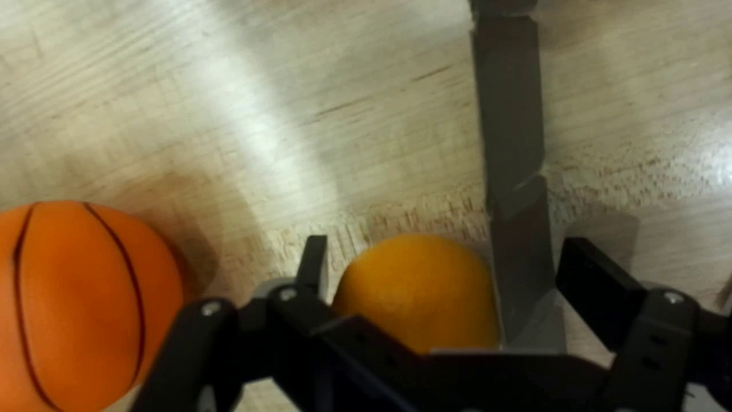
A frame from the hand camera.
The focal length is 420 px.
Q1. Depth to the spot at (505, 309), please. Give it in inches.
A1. ~6 inches

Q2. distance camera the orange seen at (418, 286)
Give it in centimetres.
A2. ~13 centimetres

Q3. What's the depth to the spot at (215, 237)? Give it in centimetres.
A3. ~20 centimetres

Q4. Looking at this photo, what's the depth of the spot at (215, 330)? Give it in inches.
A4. ~4 inches

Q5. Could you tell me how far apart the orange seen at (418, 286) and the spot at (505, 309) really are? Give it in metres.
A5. ~0.04 metres

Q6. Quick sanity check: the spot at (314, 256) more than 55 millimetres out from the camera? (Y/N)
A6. Y

